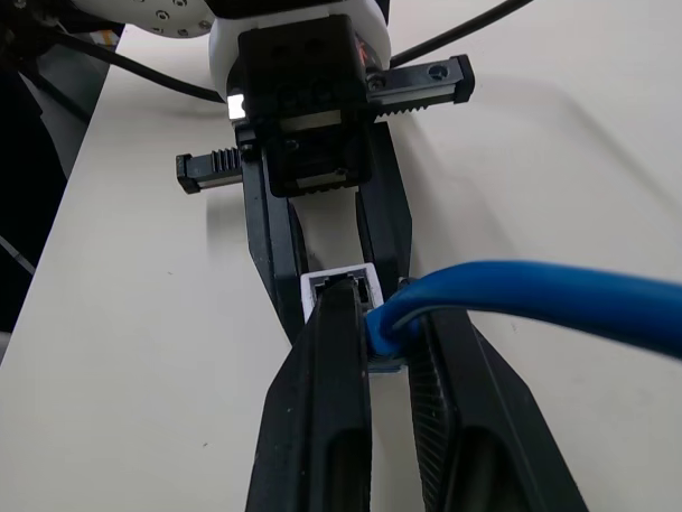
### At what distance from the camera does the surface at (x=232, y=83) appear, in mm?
145 mm

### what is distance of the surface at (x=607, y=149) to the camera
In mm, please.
198 mm

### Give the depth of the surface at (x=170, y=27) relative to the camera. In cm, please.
20.4 cm

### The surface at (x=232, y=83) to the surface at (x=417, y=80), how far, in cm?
6.0 cm

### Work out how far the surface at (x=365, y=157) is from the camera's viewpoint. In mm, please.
144 mm

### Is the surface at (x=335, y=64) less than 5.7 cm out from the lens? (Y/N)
N

